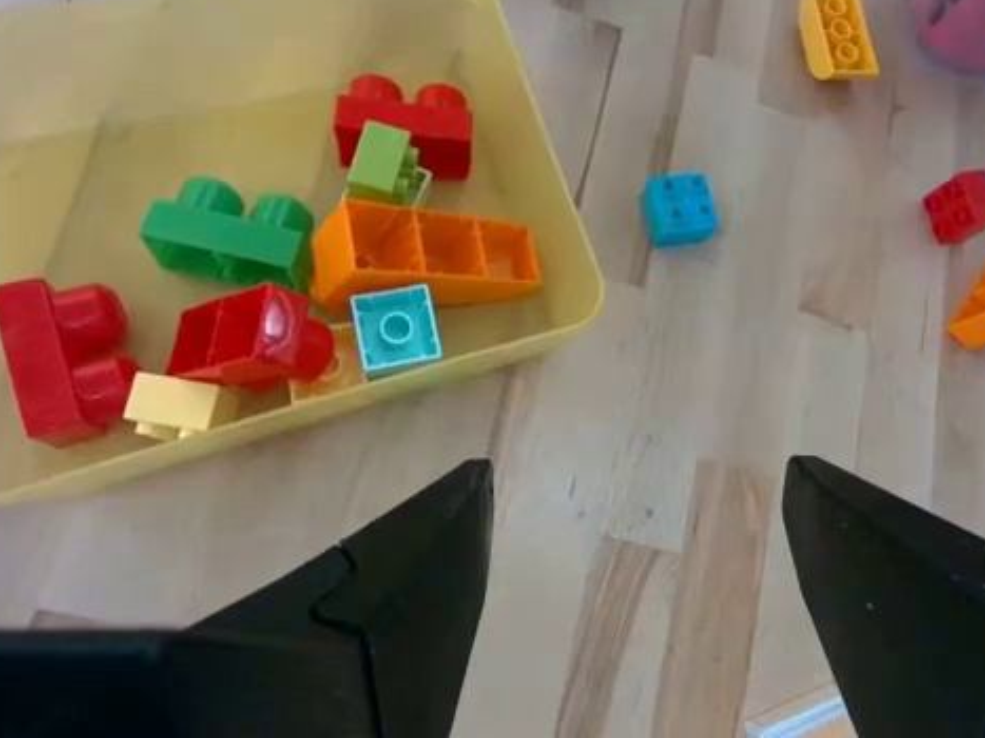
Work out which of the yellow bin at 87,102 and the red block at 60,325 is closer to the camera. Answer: red block
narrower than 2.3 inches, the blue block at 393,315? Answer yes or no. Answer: Yes.
